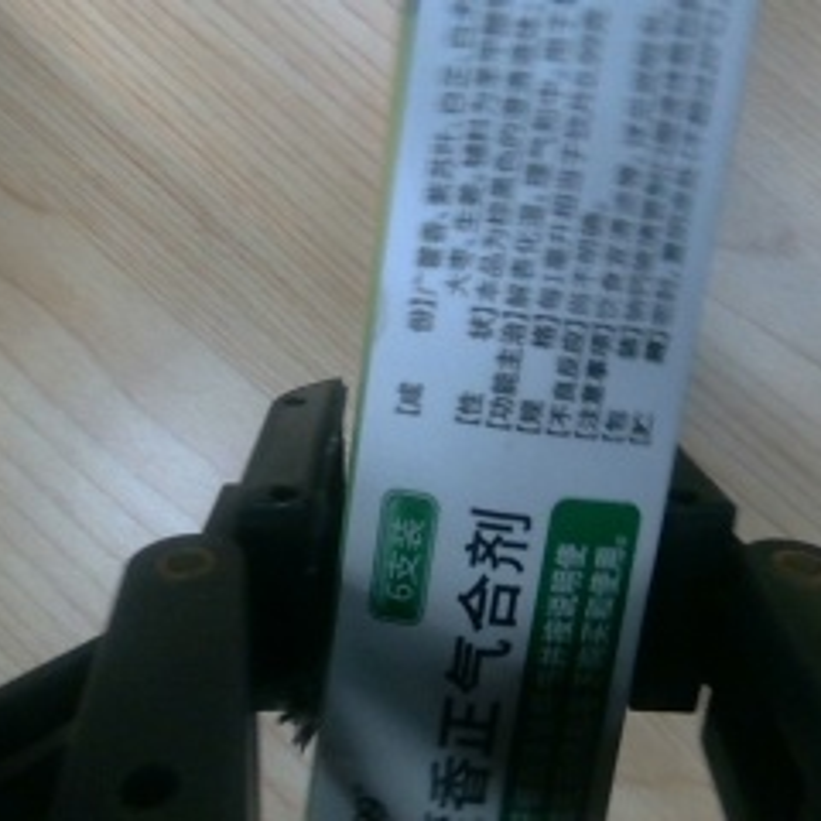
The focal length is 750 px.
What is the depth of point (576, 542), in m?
0.072
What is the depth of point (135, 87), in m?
0.147
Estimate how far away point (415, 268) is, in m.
0.070
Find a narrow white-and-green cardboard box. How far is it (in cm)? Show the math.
Pixel: (569, 97)
Edges: (364, 390), (676, 427)
Size in pixels = √((676 − 364)² + (427 − 390)²) = 314 px
Actual size ≈ 3.0 cm
Distance = focal length × actual size / size in pixels = 750 × 3.0 / 314 = 7.2 cm
